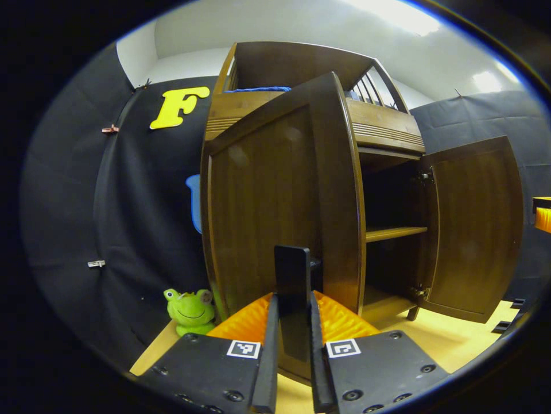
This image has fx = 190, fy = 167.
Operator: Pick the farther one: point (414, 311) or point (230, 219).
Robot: point (414, 311)
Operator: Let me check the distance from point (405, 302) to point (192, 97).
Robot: 140.6 cm
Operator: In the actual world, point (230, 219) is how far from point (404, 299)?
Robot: 62.1 cm
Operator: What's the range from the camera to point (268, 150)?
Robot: 20.6 cm
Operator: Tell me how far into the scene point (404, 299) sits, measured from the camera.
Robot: 43.0 cm
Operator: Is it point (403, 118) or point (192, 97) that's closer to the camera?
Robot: point (403, 118)
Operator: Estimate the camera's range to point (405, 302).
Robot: 41.6 cm
